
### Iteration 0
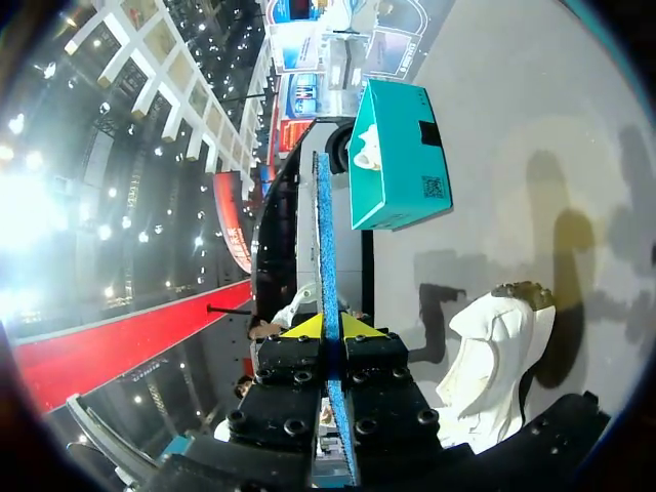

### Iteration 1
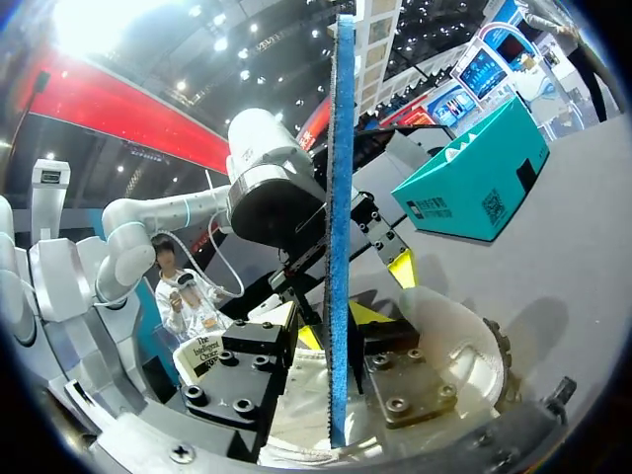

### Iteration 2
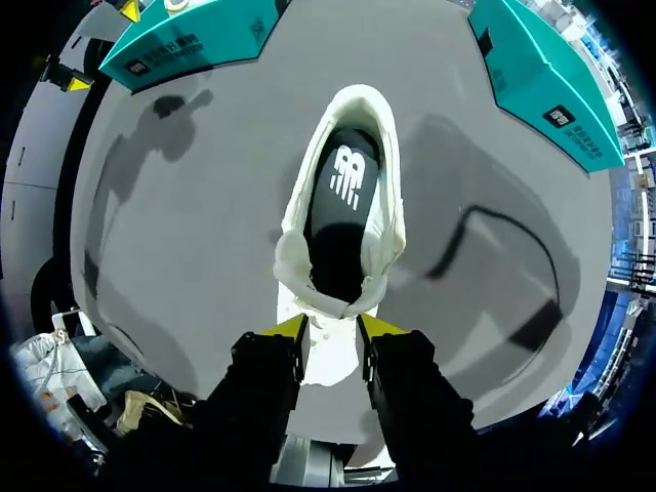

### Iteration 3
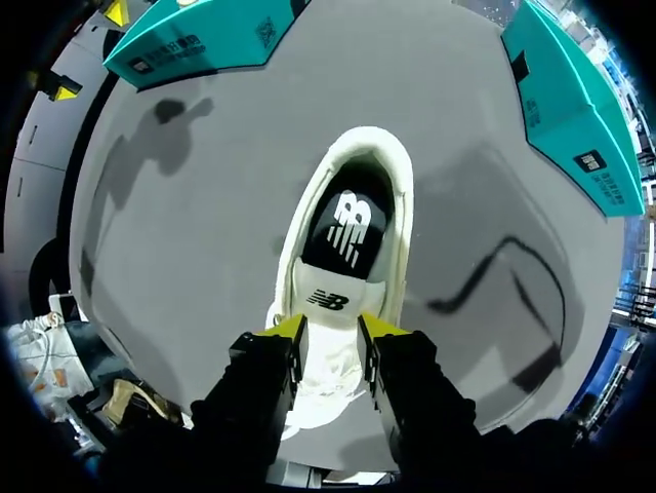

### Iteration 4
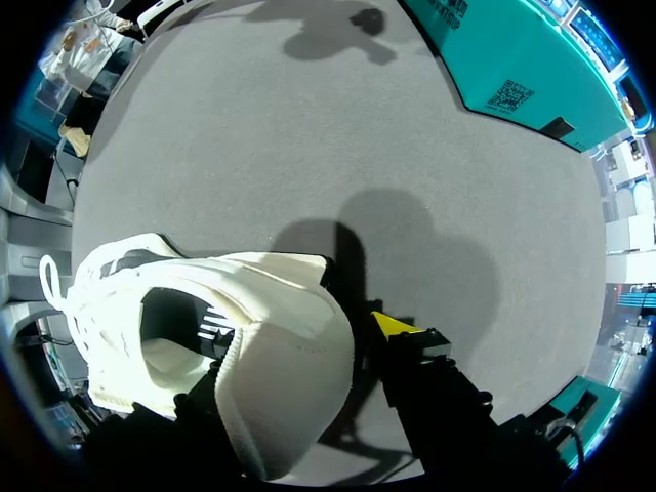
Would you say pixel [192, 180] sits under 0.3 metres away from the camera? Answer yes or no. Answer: Yes.
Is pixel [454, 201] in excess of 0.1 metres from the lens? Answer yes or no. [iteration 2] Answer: Yes.
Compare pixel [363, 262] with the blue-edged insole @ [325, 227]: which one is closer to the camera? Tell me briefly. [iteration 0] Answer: The blue-edged insole @ [325, 227] is closer.
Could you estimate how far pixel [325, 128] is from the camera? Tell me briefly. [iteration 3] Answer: 0.22 metres from the camera.
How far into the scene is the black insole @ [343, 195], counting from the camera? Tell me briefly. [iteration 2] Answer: Roughly 0.21 metres.
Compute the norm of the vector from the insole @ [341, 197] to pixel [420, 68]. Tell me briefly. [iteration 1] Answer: Approximately 8.71 metres.
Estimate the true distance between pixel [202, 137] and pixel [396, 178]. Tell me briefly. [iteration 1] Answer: Around 5.11 metres.
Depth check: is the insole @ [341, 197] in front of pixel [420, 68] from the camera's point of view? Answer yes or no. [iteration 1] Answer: Yes.
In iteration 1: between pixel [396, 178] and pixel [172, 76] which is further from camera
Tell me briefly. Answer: It's pixel [172, 76].
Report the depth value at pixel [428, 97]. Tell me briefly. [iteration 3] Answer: It's about 0.21 metres away.
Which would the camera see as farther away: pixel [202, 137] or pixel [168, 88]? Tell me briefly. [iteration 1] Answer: That would be pixel [202, 137].
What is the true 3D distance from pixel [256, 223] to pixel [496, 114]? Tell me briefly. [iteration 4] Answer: I'd say 0.26 metres.
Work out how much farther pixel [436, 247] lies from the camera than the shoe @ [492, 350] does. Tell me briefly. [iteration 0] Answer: About 0.29 metres further away.
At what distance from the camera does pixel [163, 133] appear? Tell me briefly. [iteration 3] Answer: About 0.24 metres from the camera.
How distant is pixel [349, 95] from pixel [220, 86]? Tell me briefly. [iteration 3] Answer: Looks like 0.20 metres.
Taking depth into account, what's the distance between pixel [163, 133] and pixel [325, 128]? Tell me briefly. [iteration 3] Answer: 0.27 metres
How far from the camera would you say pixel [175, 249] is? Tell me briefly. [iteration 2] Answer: It's roughly 0.26 metres from the lens.
